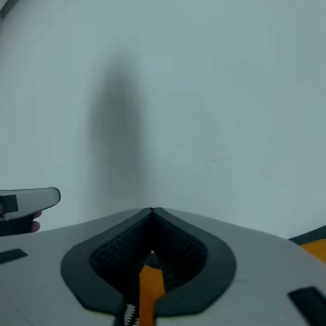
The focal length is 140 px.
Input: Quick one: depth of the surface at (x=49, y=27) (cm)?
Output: 44.7 cm
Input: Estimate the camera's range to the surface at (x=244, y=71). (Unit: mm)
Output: 327 mm
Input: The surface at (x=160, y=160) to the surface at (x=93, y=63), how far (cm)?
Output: 46.1 cm
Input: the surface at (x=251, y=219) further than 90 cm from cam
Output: no
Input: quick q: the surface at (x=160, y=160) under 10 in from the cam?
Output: no
